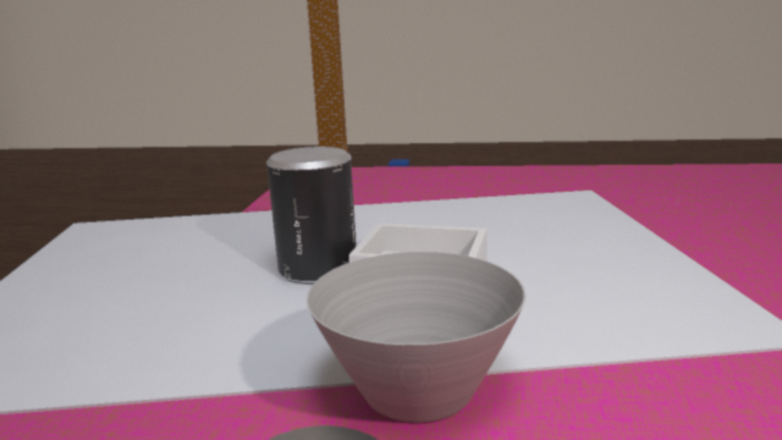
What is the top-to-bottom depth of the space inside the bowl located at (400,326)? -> 59mm
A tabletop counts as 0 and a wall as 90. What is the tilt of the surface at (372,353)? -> 69 degrees
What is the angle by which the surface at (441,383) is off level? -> 65 degrees
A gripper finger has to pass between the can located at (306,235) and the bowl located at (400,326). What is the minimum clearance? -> 117mm
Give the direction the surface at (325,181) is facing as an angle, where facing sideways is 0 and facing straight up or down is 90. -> 0 degrees
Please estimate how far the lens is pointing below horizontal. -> 18 degrees
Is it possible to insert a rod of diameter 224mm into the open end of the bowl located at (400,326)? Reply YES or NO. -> NO
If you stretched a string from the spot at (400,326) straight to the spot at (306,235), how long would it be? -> 147mm
